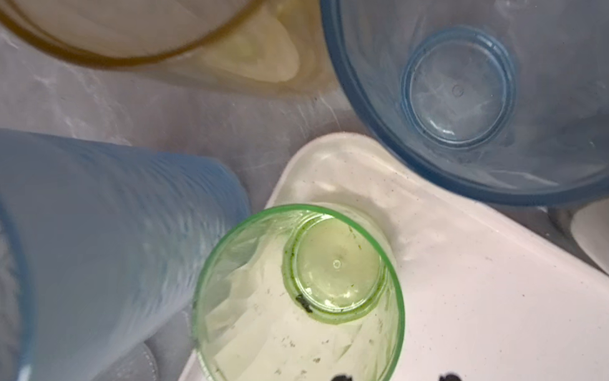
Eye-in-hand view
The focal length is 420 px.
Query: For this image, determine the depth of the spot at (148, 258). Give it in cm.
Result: 14.7 cm
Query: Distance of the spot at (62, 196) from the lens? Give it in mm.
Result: 122 mm
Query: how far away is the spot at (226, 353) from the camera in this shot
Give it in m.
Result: 0.171 m
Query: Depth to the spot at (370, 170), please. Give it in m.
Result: 0.218 m
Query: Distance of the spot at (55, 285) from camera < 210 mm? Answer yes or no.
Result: yes
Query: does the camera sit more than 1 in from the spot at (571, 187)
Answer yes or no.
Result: yes
